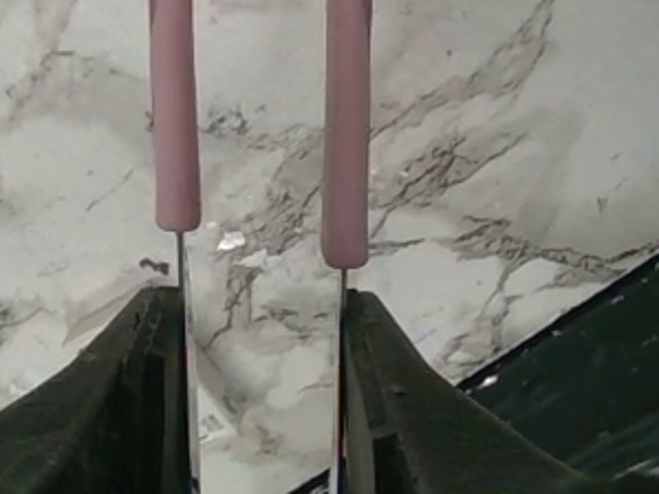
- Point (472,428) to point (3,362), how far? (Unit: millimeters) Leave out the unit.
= 259
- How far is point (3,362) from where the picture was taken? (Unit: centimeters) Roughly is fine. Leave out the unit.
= 32
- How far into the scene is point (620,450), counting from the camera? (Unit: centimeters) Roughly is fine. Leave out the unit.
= 32
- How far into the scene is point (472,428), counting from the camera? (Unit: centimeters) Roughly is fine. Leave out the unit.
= 9
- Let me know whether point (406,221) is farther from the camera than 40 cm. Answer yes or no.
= no
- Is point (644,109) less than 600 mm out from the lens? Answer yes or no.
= yes
